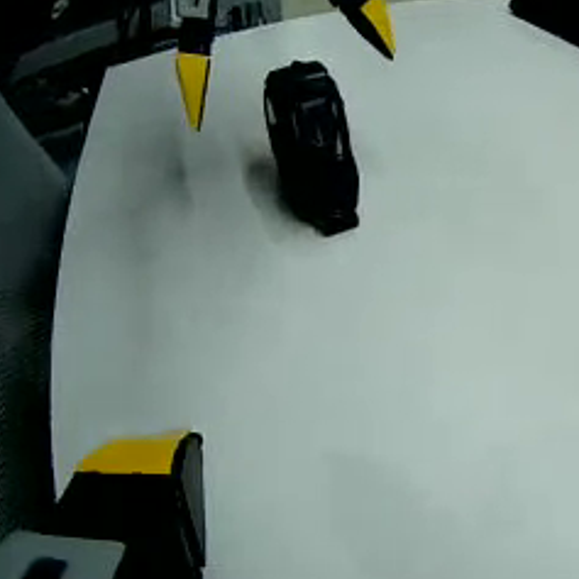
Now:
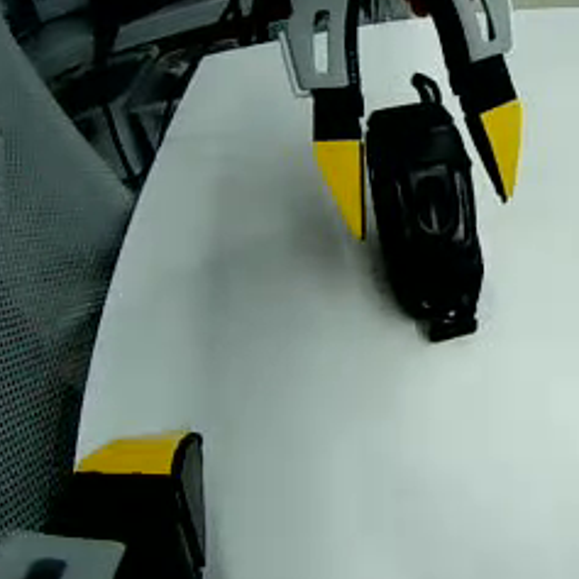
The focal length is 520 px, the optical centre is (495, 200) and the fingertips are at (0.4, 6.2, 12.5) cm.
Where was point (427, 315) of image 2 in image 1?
[319, 218]
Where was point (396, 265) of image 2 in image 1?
[290, 180]
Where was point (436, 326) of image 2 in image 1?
[326, 223]
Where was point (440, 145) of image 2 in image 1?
[320, 86]
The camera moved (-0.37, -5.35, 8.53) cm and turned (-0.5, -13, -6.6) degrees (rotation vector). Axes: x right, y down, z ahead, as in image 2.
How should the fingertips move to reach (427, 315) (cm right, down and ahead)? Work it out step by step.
Match in image 1: (319, 218)
Lens distortion: small
Without the rotation = (319, 218) rotated by (0.5, 13, 6.6) degrees = (442, 200)
Parallax in y = 200 - 315 = -115 px
Pixels from centre = 200 - 200 = 0 px
Depth = (focal length · move down - pixels from centre · move ahead) / parallax = (520 · (-5.35) - 0 · 8.53) / (-115) = (-2782 - 0) / (-115) = -2782 / (-115) = 24.2 cm
Right of the camera ≈ -3.2 cm
Down from the camera ≈ 5.5 cm
Offset = (right, down, depth) - fingertips = (-3.2, 5.5, 24.2) - (0.4, 6.2, 12.5) = (-3.6, -0.7, 11.7) cm
If I closed now, would that point be between the fingertips? no
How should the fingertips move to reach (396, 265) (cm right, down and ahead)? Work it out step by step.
Match in image 1: (290, 180)
Lens distortion: small
Without the rotation = (290, 180) rotated by (0.5, 13, 6.6) degrees = (420, 161)
Parallax in y = 161 - 265 = -104 px
Pixels from centre = 161 - 200 = -39 px
Depth = (focal length · move down - pixels from centre · move ahead) / parallax = (520 · (-5.35) - (-39) · 8.53) / (-104) = (-2782 - (-332.67)) / (-104) = -2449.33 / (-104) = 23.6 cm
Right of the camera = (x - centre x) · depth / focal length = (396 - 495) · 23.6 / 520 = -4.5 cm
Down from the camera = (y - centre y) · depth / focal length = (265 - 200) · 23.6 / 520 = 3.0 cm
Offset = (right, down, depth) - fingertips = (-4.5, 3.0, 23.6) - (0.4, 6.2, 12.5) = (-4.9, -3.2, 11.1) cm
If I closed now, would that point be between the fingertips? no
